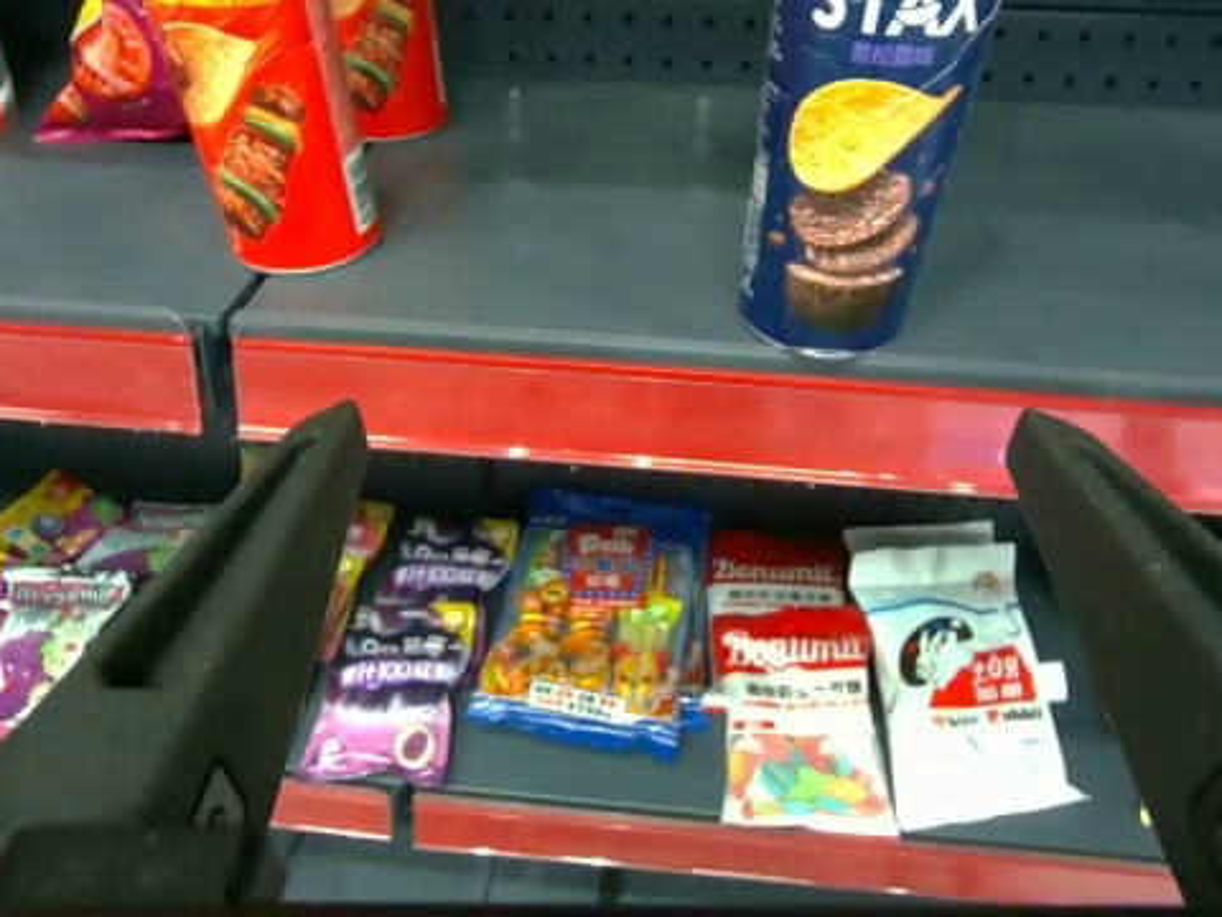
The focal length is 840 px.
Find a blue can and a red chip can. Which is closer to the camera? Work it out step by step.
Blue can: at (871, 59), depth ~ 24.4 cm
Red chip can: at (255, 64), depth ~ 30.2 cm
Compare the depths: 24.4 < 30.2
Answer: blue can
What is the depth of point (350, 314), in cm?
33.1
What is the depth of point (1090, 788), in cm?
62.0
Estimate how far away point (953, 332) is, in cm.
32.7
